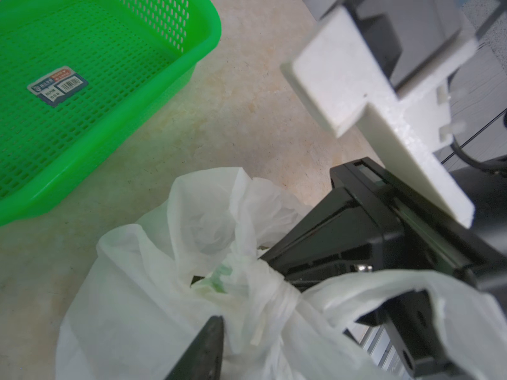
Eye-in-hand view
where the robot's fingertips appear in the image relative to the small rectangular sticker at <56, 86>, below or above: below
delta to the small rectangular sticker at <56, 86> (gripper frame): 0.268 metres to the left, then 0.088 metres up, then 0.241 metres forward
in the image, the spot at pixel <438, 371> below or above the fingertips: below
